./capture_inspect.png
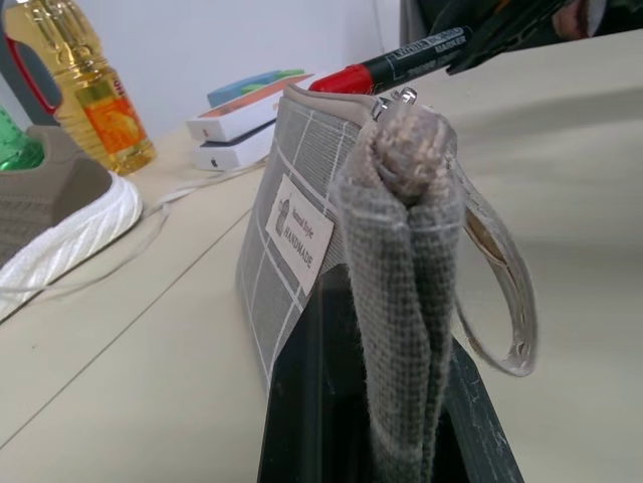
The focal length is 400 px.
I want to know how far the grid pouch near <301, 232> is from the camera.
The camera is separated from the grid pouch near <301, 232> by 13.6 centimeters.
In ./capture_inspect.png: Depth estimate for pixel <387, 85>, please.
Seen from the camera, pixel <387, 85> lies at a depth of 21.1 centimeters.
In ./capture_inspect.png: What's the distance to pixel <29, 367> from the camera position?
The estimated depth of pixel <29, 367> from the camera is 23.9 centimeters.
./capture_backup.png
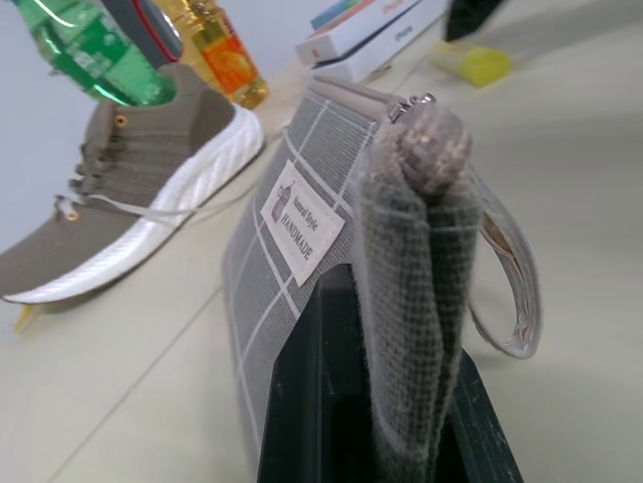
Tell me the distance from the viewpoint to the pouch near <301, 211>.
In this image, the depth of the pouch near <301, 211> is roughly 13.2 centimeters.
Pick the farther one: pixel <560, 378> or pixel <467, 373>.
Between pixel <560, 378> and pixel <467, 373>, the object deeper in the scene is pixel <560, 378>.
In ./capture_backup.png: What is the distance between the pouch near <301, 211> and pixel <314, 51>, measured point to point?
Going straight from the pouch near <301, 211> to pixel <314, 51> covers 39.2 centimeters.
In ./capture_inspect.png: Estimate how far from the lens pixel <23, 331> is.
The camera depth at pixel <23, 331> is 27.7 centimeters.
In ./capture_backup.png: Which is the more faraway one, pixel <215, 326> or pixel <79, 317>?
As for pixel <215, 326> and pixel <79, 317>, the farther away is pixel <79, 317>.
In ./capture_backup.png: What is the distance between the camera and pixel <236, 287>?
The z-distance from the camera to pixel <236, 287> is 19.1 centimeters.
